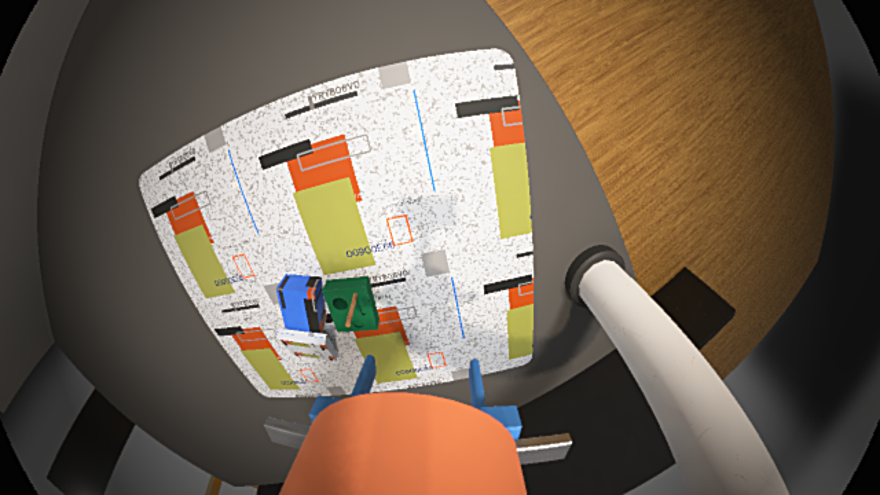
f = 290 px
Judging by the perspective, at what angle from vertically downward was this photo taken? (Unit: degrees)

27

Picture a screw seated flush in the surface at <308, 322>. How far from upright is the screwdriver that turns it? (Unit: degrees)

0

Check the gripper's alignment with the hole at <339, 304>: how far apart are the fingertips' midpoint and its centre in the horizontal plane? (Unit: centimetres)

12.3

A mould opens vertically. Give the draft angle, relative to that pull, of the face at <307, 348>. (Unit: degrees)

64

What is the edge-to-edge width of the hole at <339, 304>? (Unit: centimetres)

1.8

